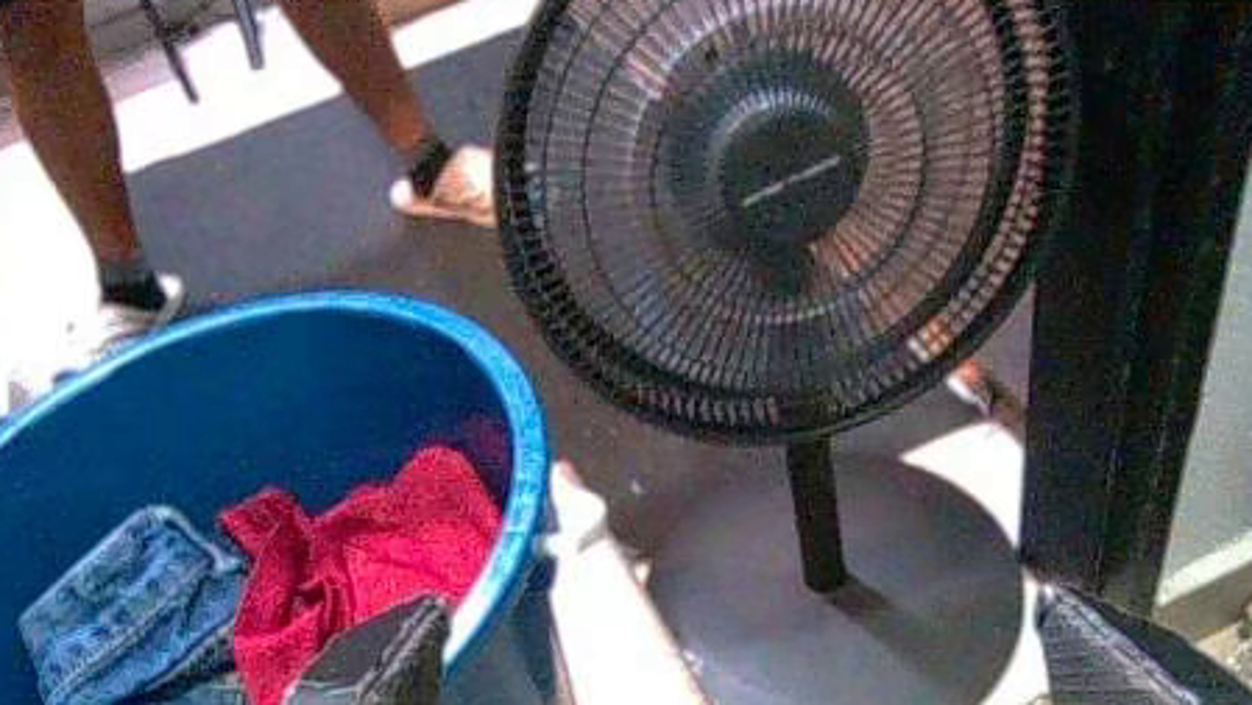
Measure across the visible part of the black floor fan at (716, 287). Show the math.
Real span: about 30.4 cm
Endpoints: (511, 266), (998, 318)
Span in pixels = sqrt((998 - 511)^2 + (318 - 266)^2) = 490 px
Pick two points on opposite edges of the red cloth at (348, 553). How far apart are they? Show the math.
Real span: about 14.6 cm
Endpoints: (234, 625), (475, 474)
Span in pixels = sqrt((475 - 234)^2 + (625 - 474)^2) = 284 px
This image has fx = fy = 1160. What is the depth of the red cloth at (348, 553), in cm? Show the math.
Distance = focal length * real span / span in pixels = 1160 * 14.6 / 284 = 59.6 cm
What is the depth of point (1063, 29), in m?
0.639
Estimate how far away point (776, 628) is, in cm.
101.0
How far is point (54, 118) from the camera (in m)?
1.376
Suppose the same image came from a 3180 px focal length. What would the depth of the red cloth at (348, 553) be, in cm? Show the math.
Distance = focal length * real span / span in pixels = 3180 * 14.6 / 284 = 163.5 cm
